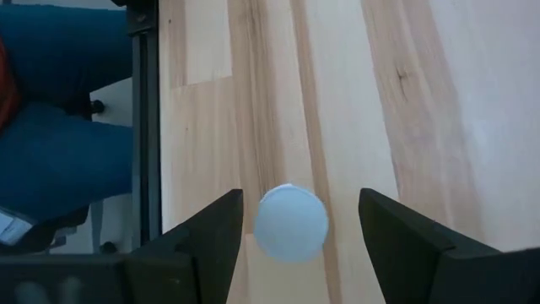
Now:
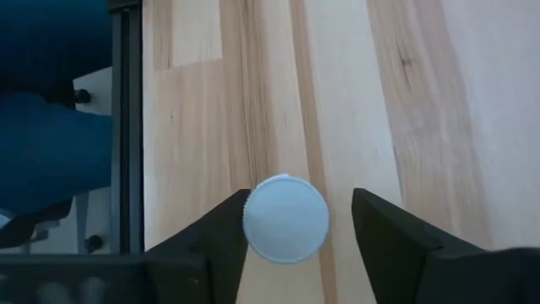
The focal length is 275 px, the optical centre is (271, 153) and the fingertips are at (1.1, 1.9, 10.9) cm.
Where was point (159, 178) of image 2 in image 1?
[175, 186]
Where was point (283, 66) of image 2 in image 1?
[288, 81]
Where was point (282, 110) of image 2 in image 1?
[287, 120]
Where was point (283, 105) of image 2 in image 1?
[289, 116]
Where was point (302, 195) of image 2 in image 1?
[303, 202]
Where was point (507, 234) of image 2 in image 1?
[499, 236]
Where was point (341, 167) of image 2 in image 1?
[343, 174]
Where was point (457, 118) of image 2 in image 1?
[451, 127]
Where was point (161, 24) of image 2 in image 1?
[176, 45]
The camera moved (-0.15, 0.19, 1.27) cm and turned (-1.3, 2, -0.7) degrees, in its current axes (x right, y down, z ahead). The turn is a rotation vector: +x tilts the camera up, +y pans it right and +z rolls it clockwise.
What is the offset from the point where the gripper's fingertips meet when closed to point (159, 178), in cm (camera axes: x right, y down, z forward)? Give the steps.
In image 1: (175, 186)
Lens distortion: small
Corrected for the turn = (175, 186) rotated by (1.3, -2, 0.7) degrees = (164, 179)
Disparity in x = 164 − 159 = 5 px, too small to triangulate
Depth by eye ≈ 16.2 cm
Right of the camera = (x − centre x) × depth / focal length = (159 − 271) × 16.2 / 275 = -6.6 cm
Down from the camera = (y − centre y) × depth / focal length = (178 − 153) × 16.2 / 275 = 1.5 cm
From the fingertips = (right, down, depth) − fingertips = (-6.6, 1.5, 16.2) − (1.1, 1.9, 10.9) = (-7.7, -0.4, 5.3) cm
Between the fingers? no
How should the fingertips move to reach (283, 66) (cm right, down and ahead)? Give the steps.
In image 1: (288, 81)
Lens distortion: small
Corrected for the turn = (288, 81) rotated by (1.3, -2, 0.7) degrees = (279, 75)
Disparity in y = 75 − 66 = 9 px, too small to triangulate
Depth by eye ≈ 15.8 cm
Right of the camera = (x − centre x) × depth / focal length = (283 − 271) × 15.8 / 275 = 0.7 cm
Down from the camera = (y − centre y) × depth / focal length = (66 − 153) × 15.8 / 275 = -5.0 cm
From the fingertips = (right, down, depth) − fingertips = (0.7, -5.0, 15.8) − (1.1, 1.9, 10.9) = (-0.4, -6.9, 4.9) cm
Between the fingers? no
